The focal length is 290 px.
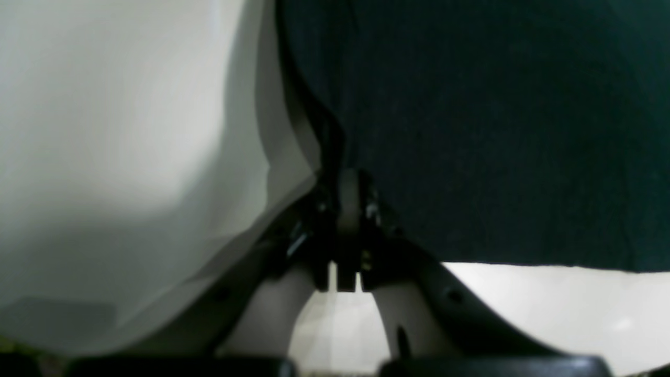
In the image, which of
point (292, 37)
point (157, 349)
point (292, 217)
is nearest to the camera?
point (157, 349)

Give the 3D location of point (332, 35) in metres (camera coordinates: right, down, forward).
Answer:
(-0.004, -0.071, 0.129)

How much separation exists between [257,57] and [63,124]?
79 mm

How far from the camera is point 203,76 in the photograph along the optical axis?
120 mm

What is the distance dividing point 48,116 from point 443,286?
14.7cm

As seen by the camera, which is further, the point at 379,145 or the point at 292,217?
the point at 379,145

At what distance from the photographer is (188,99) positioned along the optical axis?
0.383 feet

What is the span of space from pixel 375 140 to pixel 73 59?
0.126 metres

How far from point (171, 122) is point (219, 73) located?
0.029m

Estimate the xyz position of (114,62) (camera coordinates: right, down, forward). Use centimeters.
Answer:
(-9.0, -5.1, 11.2)

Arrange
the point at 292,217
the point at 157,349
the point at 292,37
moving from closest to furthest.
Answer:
the point at 157,349
the point at 292,217
the point at 292,37

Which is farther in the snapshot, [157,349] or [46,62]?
[46,62]

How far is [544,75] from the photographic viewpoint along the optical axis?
0.502 ft

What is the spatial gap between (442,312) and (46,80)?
0.156 m

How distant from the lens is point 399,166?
13.7cm

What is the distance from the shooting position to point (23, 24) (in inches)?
4.16

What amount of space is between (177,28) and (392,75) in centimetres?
9.6

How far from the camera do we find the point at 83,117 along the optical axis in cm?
10.7

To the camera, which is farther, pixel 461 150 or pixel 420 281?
pixel 461 150

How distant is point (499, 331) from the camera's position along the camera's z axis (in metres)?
0.053

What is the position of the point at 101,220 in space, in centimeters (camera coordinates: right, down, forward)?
(-9.1, 1.1, 10.7)

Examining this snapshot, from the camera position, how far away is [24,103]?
10.3cm

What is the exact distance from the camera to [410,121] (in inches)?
5.43
